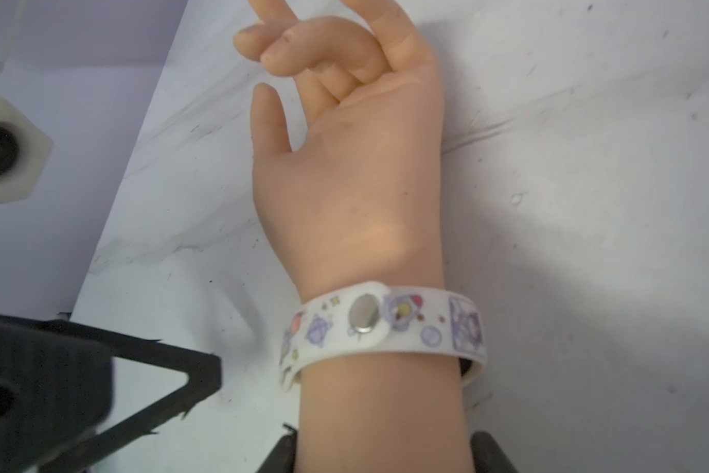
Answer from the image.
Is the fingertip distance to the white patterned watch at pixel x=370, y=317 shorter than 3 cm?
no
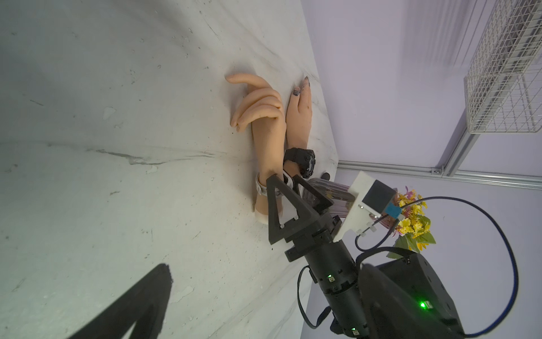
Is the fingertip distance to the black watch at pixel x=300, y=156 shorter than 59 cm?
yes
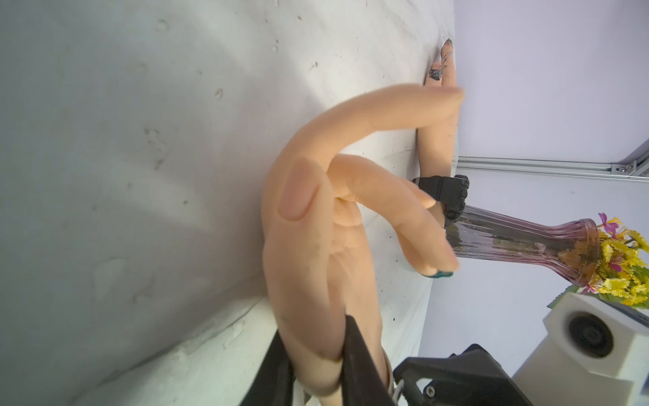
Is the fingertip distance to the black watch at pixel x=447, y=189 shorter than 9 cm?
no
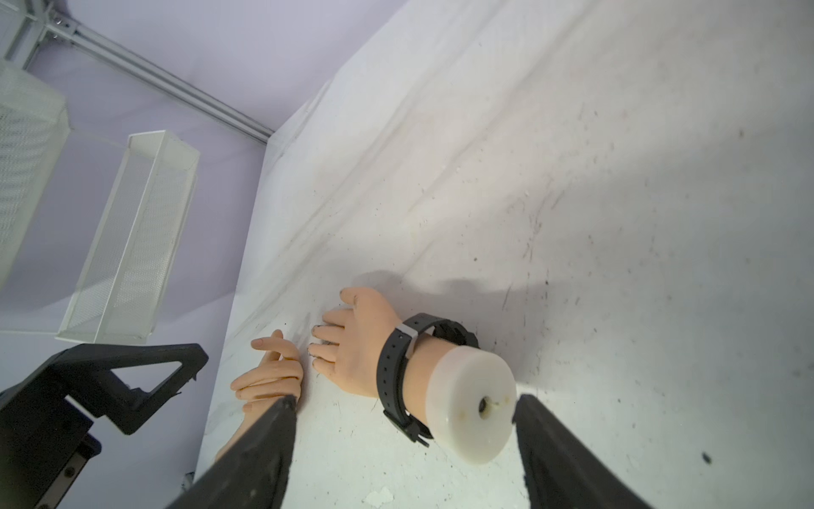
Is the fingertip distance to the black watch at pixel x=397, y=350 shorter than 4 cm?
no
